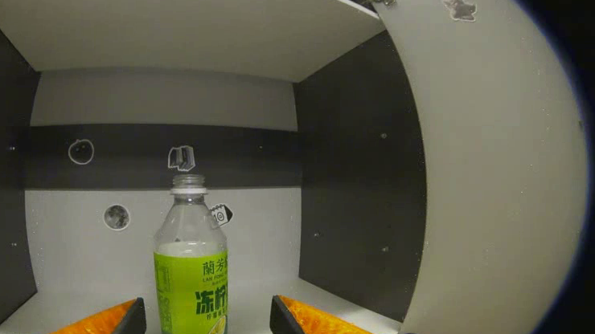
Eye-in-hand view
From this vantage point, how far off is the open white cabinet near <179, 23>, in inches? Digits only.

9.8

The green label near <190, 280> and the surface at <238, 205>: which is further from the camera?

surface at <238, 205>

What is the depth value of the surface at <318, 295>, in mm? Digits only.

376

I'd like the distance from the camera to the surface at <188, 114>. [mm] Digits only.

369

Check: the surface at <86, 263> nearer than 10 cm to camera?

No.

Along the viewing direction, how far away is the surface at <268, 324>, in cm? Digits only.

27.1

